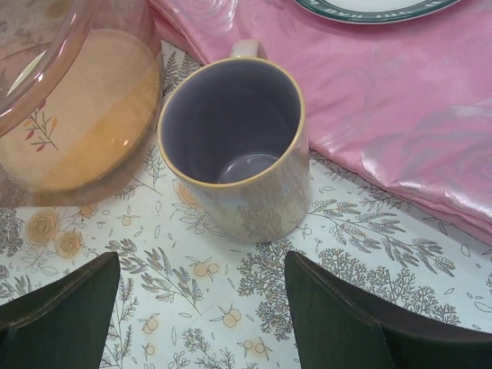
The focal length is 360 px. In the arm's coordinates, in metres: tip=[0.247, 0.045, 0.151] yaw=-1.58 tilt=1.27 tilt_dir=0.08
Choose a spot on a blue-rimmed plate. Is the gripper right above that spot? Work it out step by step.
Blue-rimmed plate: pixel (360, 9)
Where the gripper would land: (253, 305)
Offset right in the image ≈ 0.116 m
Offset up in the image ≈ 0.262 m
Image right, in the arm's axes = (cos(yaw), sin(yaw)) = (cos(-1.58), sin(-1.58)) = (-0.009, -1.000)
Image up, in the arm's axes = (-sin(yaw), cos(yaw)) = (1.000, -0.009)
Move = offset right × image right + offset up × image up = 0.116 × (-0.009, -1.000) + 0.262 × (1.000, -0.009) = (0.261, -0.118) m
New position = tip + move = (0.247, 0.045) + (0.261, -0.118) = (0.508, -0.073) m
Length of the move = √(0.261² + (-0.118)²) = 0.286 m
Lined up (within 0.02 m)? 0.286 ≥ 0.02, so no
